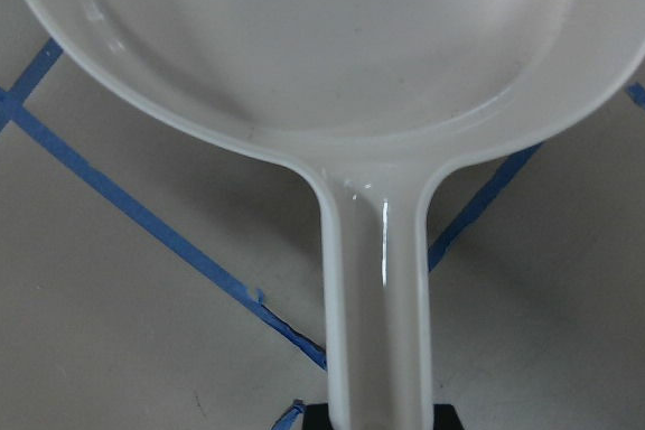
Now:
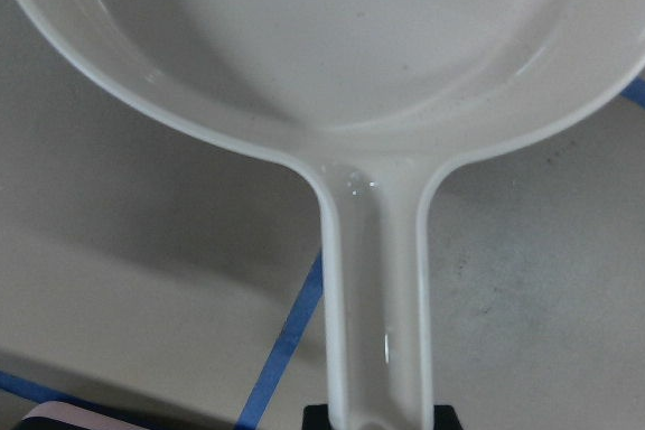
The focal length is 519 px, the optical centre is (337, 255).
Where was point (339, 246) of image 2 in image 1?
moved
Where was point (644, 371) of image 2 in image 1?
out of view
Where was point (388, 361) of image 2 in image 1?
moved
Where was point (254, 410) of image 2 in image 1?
out of view
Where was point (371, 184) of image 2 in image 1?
moved
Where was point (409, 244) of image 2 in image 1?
moved
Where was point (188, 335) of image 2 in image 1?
out of view
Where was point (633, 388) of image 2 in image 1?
out of view
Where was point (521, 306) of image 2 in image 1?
out of view
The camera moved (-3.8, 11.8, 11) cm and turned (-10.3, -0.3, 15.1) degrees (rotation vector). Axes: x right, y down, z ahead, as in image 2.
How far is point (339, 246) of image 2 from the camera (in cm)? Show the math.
In image 1: it moved, so can't triangulate
Depth by eye ≈ 14.6 cm
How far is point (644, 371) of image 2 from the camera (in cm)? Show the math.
In image 1: out of view, so can't triangulate
Depth by eye ≈ 27.1 cm
